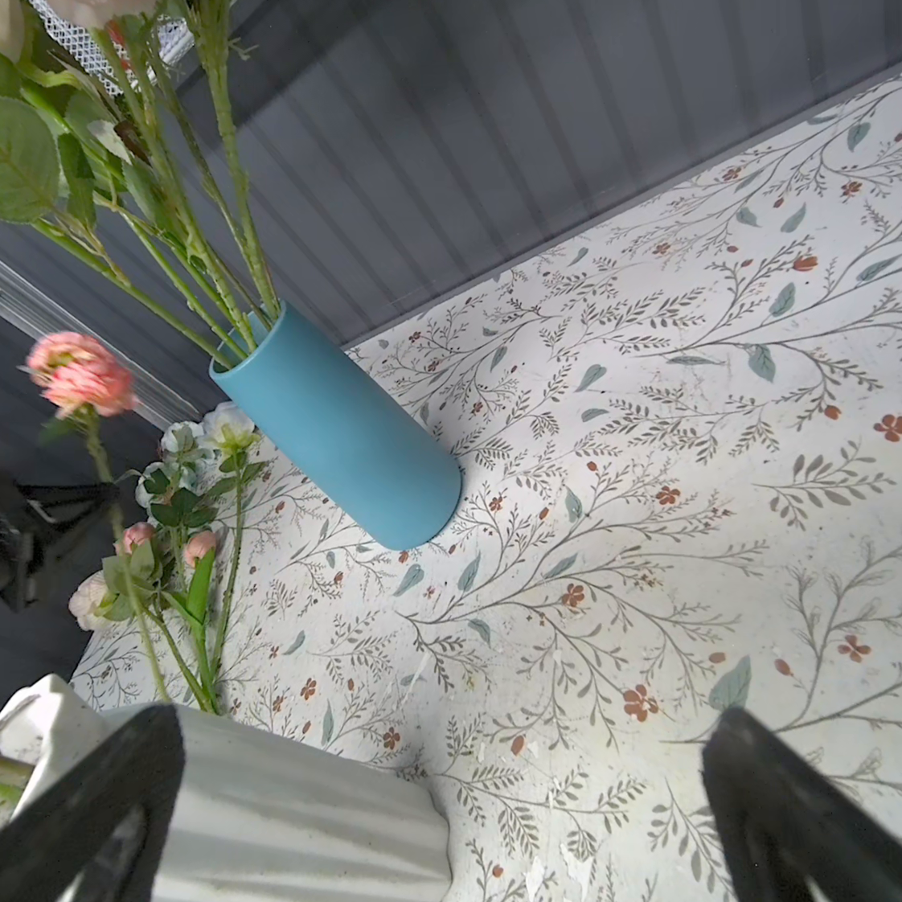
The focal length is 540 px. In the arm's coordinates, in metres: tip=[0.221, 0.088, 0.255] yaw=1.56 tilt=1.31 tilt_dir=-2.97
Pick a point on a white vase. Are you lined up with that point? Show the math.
White vase: at (268, 820)
Spot straight below the gripper: (746, 901)
Gap right in the picture ≈ -0.156 m
Gap up in the picture ≈ 0.023 m
Picture right, in the arm's axes = (cos(yaw), sin(yaw)) = (cos(1.56), sin(1.56)) = (0.011, 1.000)
Picture up, in the arm's axes = (-sin(yaw), cos(yaw)) = (-1.000, 0.011)
Move = gap right × picture right + gap up × picture up = -0.156 × (0.011, 1.000) + 0.023 × (-1.000, 0.011) = (-0.025, -0.156) m
Goal = tip + move = (0.221, 0.088) + (-0.025, -0.156) = (0.196, -0.068) m
Distance to move = √((-0.025)² + (-0.156)²) = 0.158 m
Lined up (within 0.02 m)? 0.158 ≥ 0.02, so no
